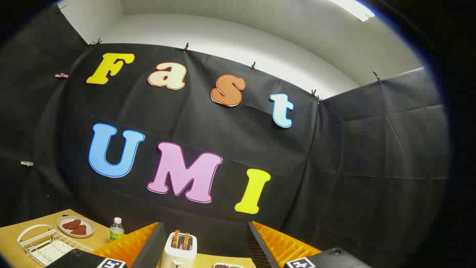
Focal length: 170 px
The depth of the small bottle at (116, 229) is 39.5 cm.
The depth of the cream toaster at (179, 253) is 39.2 cm.
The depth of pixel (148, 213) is 66.0 cm.
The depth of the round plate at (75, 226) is 35.7 cm.
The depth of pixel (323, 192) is 89.3 cm.
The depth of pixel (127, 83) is 80.4 cm.
